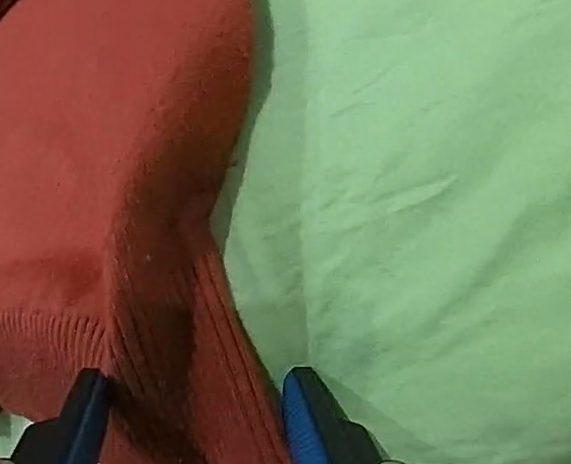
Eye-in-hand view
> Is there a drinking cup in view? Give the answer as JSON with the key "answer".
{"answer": "no"}
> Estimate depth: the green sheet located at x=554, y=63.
0.093 m.
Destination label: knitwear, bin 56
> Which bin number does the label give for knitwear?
The label says knitwear goes in bin 56.
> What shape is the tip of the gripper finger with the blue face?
The tip is rounded.
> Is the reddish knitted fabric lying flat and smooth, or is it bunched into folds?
Bunched into folds
